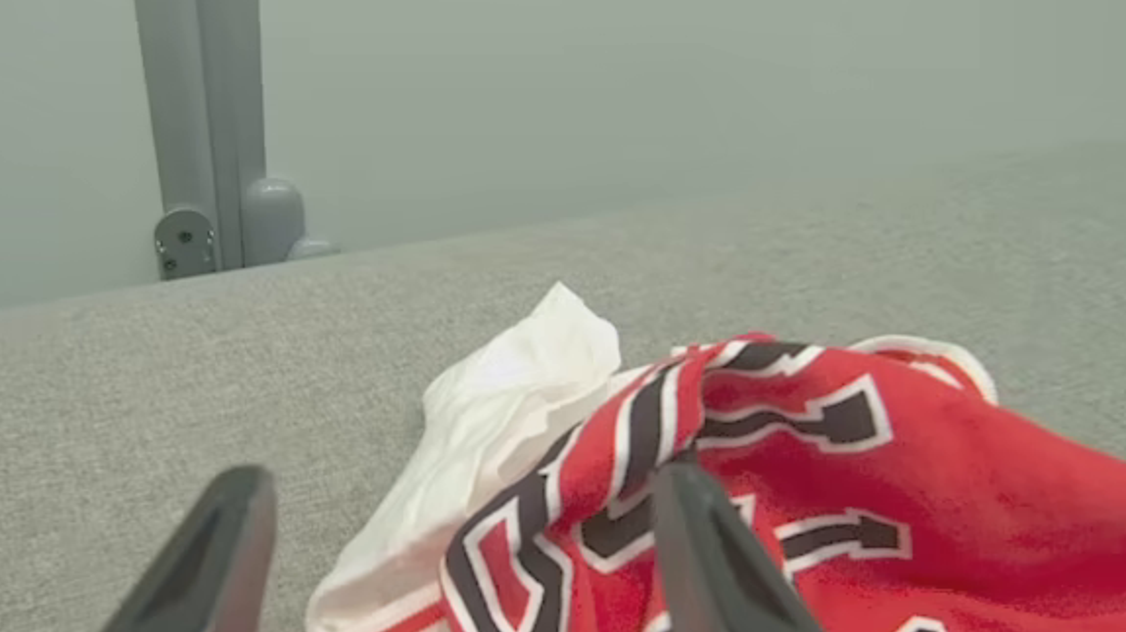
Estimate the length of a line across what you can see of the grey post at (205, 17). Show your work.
True size ≈ 6.9 cm
Endpoints: (138, 25), (259, 12)
Size in pixels = sqrt((259 - 138)^2 + (25 - 12)^2) = 122 px
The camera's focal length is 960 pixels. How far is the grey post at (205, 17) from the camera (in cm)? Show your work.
Depth = focal length * true size / size in pixels = 960 * 6.9 / 122 = 54.3 cm
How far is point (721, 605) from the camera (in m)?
0.09
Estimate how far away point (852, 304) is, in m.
0.32
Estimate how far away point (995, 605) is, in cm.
17.4
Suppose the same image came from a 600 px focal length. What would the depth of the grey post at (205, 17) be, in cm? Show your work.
Depth = focal length * true size / size in pixels = 600 * 6.9 / 122 = 33.9 cm
